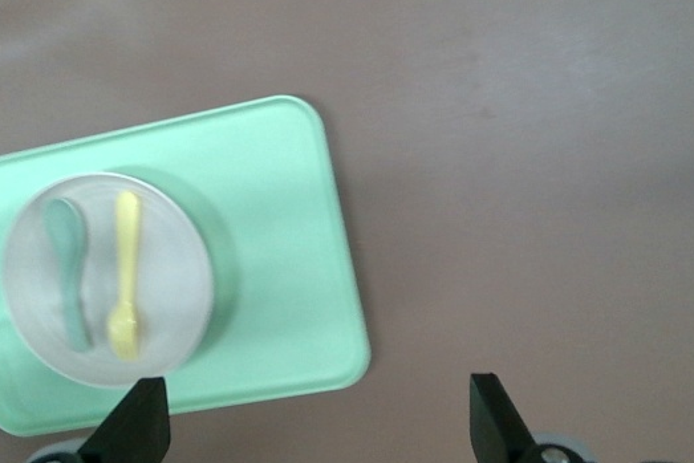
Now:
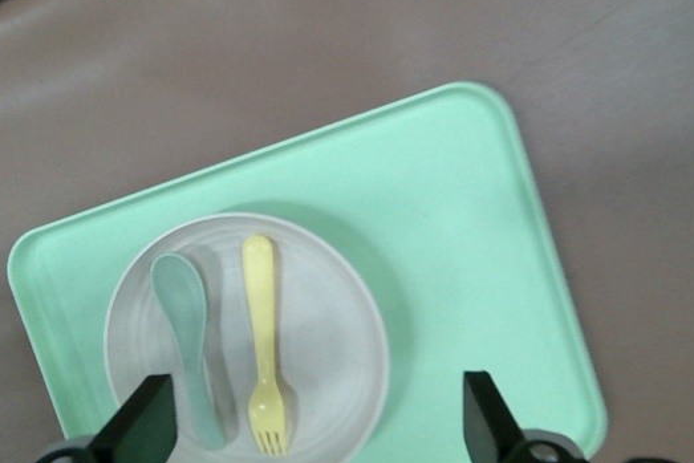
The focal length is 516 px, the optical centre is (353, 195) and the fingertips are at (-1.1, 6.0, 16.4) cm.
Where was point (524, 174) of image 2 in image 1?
[327, 171]
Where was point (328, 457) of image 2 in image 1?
[165, 364]
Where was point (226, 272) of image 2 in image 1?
[102, 217]
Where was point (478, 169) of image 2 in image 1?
[295, 162]
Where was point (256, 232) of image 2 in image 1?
[127, 189]
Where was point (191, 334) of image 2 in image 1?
[71, 262]
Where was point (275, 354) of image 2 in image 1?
[134, 284]
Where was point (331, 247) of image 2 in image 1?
[179, 207]
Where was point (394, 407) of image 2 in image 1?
[220, 333]
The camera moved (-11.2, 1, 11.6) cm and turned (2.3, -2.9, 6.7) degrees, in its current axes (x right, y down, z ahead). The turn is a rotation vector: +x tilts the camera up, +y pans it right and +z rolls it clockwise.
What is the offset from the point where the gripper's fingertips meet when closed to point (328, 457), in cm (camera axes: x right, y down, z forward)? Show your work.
In image 1: (165, 364)
Lens distortion: small
Without the rotation = (165, 364) rotated by (-2.3, 2.9, -6.7) degrees = (213, 404)
Shift in x = 213 - 328 = -115 px
Pixels from centre = 213 - 353 = -140 px
Depth = (focal length · move right - pixels from centre · move ahead) / shift = (516 · (-11.2) - (-140) · 11.6) / (-115) = (-5779.2 - (-1624)) / (-115) = -4155.2 / (-115) = 36.1 cm
Right of the camera = (x - centre x) · depth / focal length = (328 - 353) · 36.1 / 516 = -1.7 cm
Down from the camera = (y - centre y) · depth / focal length = (457 - 195) · 36.1 / 516 = 18.3 cm
From the fingertips = (right, down, depth) - fingertips = (-1.7, 18.3, 36.1) - (-1.1, 6.0, 16.4) = (-0.6, 12.3, 19.7) cm
If I closed now, would that point be between the fingertips? no
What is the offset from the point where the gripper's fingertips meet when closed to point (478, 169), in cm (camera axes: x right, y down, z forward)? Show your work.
In image 1: (295, 162)
Lens distortion: small
Without the rotation = (295, 162) rotated by (-2.3, 2.9, -6.7) degrees = (319, 188)
Shift in x = 319 - 478 = -159 px
Pixels from centre = 319 - 353 = -34 px
Depth = (focal length · move right - pixels from centre · move ahead) / shift = (516 · (-11.2) - (-34) · 11.6) / (-159) = (-5779.2 - (-394.4)) / (-159) = -5384.8 / (-159) = 33.9 cm
Right of the camera = (x - centre x) · depth / focal length = (478 - 353) · 33.9 / 516 = 8.2 cm
Down from the camera = (y - centre y) · depth / focal length = (169 - 195) · 33.9 / 516 = -1.7 cm
From the fingertips = (right, down, depth) - fingertips = (8.2, -1.7, 33.9) - (-1.1, 6.0, 16.4) = (9.3, -7.7, 17.5) cm
If I closed now, would that point be between the fingertips? no
